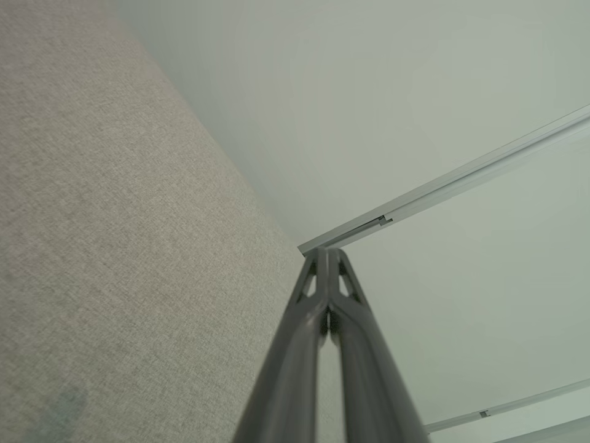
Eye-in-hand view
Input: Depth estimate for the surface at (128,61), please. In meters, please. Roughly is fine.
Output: 0.31 m
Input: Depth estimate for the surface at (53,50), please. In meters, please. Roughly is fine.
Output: 0.23 m
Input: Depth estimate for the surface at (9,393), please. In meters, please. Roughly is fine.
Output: 0.14 m
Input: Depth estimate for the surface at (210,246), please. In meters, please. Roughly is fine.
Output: 0.27 m
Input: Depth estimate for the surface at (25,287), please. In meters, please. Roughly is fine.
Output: 0.16 m
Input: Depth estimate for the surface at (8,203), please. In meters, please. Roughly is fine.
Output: 0.16 m
